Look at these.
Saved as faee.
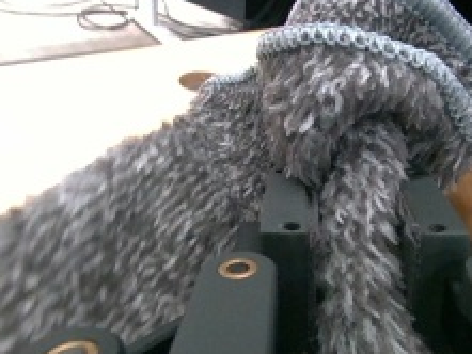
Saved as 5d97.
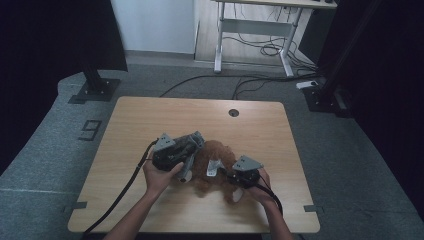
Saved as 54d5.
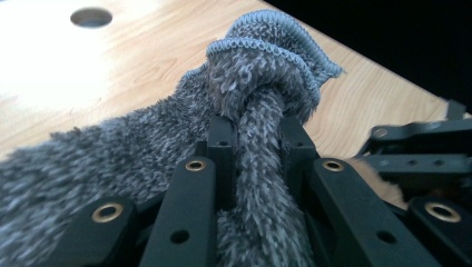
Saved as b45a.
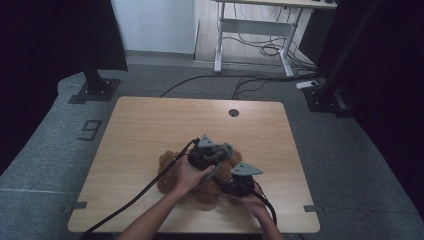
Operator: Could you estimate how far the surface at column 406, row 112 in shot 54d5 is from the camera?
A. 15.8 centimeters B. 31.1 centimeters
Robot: B
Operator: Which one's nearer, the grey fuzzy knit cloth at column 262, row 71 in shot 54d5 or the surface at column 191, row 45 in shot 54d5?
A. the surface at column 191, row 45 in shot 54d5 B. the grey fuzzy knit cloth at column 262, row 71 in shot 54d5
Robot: B
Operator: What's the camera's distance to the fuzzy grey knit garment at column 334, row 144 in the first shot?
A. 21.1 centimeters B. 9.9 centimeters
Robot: B
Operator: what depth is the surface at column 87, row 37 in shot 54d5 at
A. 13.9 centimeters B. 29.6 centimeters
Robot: B
